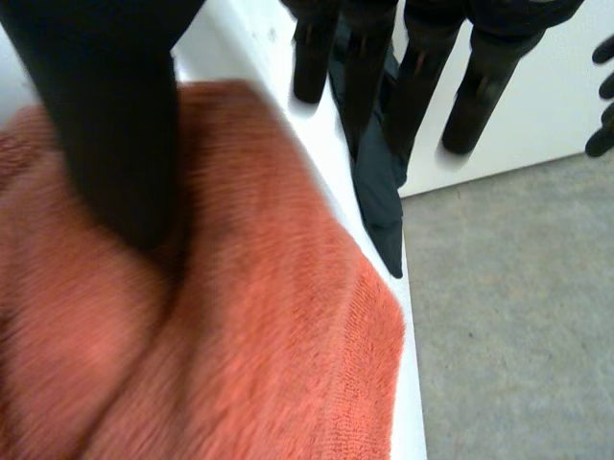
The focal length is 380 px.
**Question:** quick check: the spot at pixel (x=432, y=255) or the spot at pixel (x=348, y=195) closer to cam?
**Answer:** The spot at pixel (x=348, y=195)

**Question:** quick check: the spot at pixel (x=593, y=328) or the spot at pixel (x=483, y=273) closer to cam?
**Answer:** The spot at pixel (x=593, y=328)

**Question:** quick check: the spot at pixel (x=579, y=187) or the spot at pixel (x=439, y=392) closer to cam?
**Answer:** The spot at pixel (x=439, y=392)

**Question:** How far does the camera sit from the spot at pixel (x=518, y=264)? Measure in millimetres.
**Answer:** 711 millimeters

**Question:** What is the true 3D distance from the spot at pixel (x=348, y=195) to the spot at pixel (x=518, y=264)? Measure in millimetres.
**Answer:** 428 millimeters

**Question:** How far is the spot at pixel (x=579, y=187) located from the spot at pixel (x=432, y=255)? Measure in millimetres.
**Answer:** 316 millimeters

